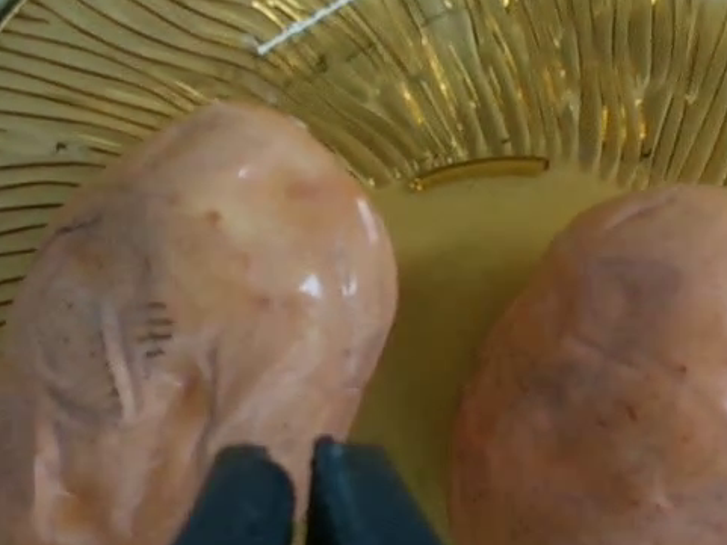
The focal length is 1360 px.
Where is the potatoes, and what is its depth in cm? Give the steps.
Location: (189, 343)
Opposite edges: (18, 290), (344, 430)
Size in pixels = sqrt((344 - 18)^2 + (430 - 290)^2) = 355 px
True size ≈ 5.6 cm
Depth = focal length * true size / size in pixels = 1360 * 5.6 / 355 = 21.5 cm
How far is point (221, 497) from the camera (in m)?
0.10
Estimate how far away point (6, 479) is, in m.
0.21
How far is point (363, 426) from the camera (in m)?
0.27
